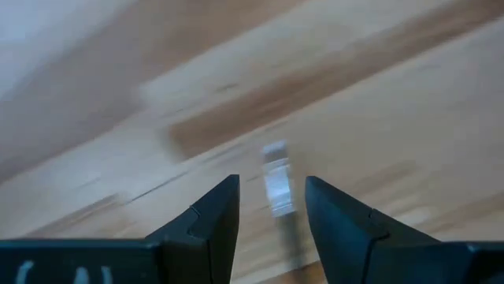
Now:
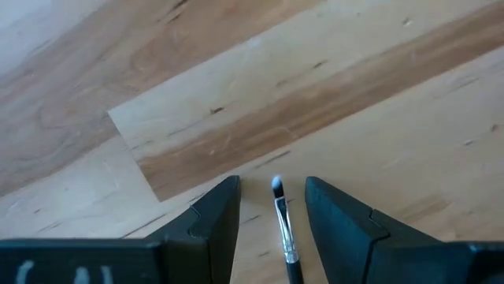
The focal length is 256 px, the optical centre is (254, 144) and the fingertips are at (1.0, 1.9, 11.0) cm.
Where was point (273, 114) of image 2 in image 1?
[274, 89]
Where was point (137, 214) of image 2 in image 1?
[156, 176]
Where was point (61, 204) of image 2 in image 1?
[90, 168]
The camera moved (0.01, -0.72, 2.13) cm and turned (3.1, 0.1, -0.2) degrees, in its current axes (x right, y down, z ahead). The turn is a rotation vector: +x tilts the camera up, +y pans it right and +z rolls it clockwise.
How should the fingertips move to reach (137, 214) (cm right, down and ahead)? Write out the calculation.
In image 1: (156, 176)
Lens distortion: small
Corrected for the turn = (156, 176) rotated by (-3.1, -0.1, 0.2) degrees = (155, 190)
Disparity in y = 190 - 214 = -24 px
Pixels from centre = 190 - 144 = 46 px
Depth = (focal length * move down - pixels from centre * move ahead) / disparity = (256 * (-0.72) - 46 * 2.13) / (-24) = (-184.32 - 97.98) / (-24) = -282.3 / (-24) = 11.8 cm
Right of the camera = (x - centre x) * depth / focal length = (137 - 254) * 11.8 / 256 = -5.4 cm
Down from the camera = (y - centre y) * depth / focal length = (214 - 144) * 11.8 / 256 = 3.2 cm
From the fingertips = (right, down, depth) - fingertips = (-5.4, 3.2, 11.8) - (1.0, 1.9, 11.0) = (-6.4, 1.3, 0.8) cm
Between the fingers? no
